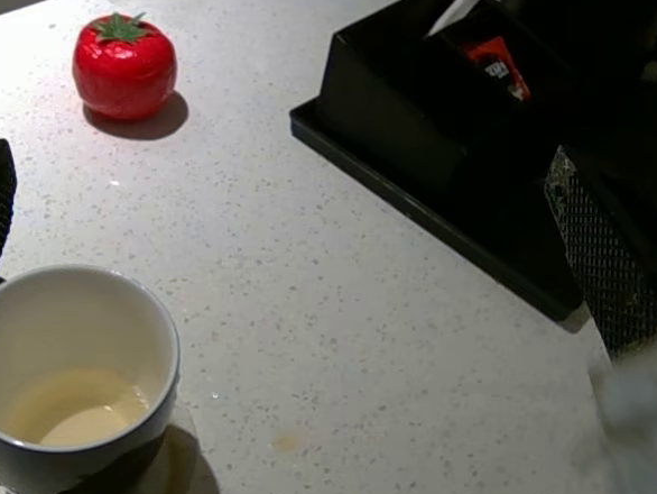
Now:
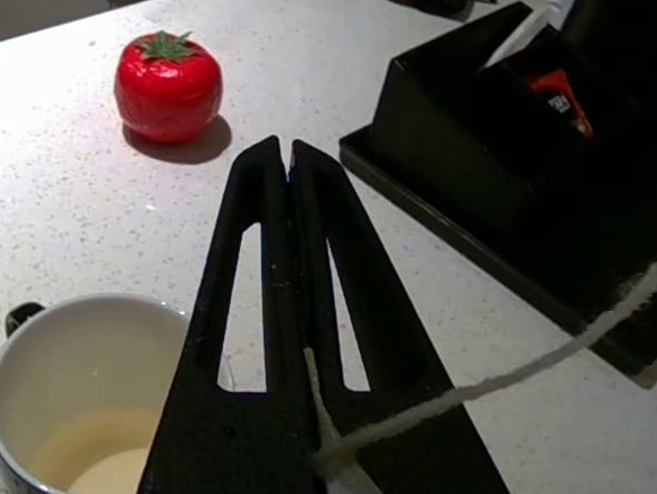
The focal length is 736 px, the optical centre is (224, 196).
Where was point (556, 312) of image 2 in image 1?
[491, 266]
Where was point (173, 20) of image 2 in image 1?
[130, 0]
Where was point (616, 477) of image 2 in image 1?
[541, 413]
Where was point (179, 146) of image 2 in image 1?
[137, 123]
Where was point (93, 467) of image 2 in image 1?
[62, 423]
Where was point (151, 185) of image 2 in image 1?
[112, 162]
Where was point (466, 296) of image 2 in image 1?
[409, 255]
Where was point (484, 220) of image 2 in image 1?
[425, 183]
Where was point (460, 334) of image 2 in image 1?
[402, 289]
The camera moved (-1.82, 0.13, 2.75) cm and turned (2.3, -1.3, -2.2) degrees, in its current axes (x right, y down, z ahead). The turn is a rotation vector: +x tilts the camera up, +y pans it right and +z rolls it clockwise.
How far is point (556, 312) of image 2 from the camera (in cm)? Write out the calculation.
Match in image 1: (491, 266)
Lens distortion: small
With the camera's turn undone = (491, 266) rotated by (-2.3, 1.3, 2.2) degrees = (508, 307)
Parallax in x = 508 - 556 = -48 px
Pixels from centre = 508 - 224 = 284 px
Depth = (focal length · move right - pixels from centre · move ahead) / parallax = (736 · (-1.82) - 284 · 2.75) / (-48) = (-1339.52 - 781) / (-48) = -2120.52 / (-48) = 44.2 cm
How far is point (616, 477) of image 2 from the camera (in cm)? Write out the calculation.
Match in image 1: (541, 413)
Lens distortion: small
With the camera's turn undone = (541, 413) rotated by (-2.3, 1.3, 2.2) degrees = (556, 461)
Parallax in x = 556 - 616 = -60 px
Pixels from centre = 556 - 224 = 332 px
Depth = (focal length · move right - pixels from centre · move ahead) / parallax = (736 · (-1.82) - 332 · 2.75) / (-60) = (-1339.52 - 913) / (-60) = -2252.52 / (-60) = 37.5 cm
